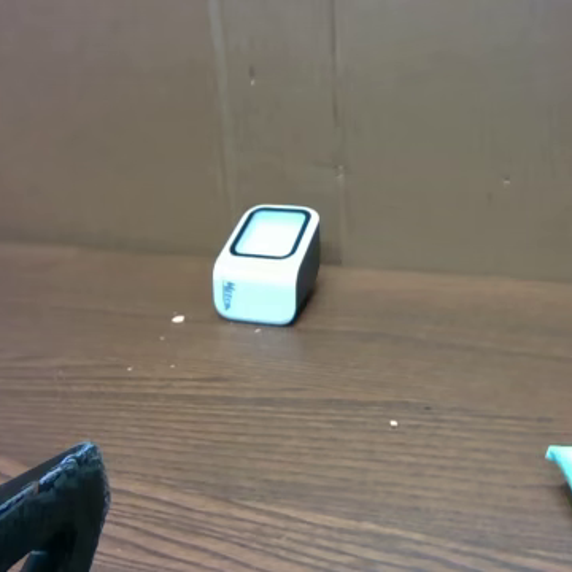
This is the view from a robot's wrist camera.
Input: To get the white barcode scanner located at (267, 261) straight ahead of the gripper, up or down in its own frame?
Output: Down.
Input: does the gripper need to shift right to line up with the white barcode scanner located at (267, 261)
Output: Nope.
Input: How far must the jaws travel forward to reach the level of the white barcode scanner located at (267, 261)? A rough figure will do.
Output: Roughly 16in.
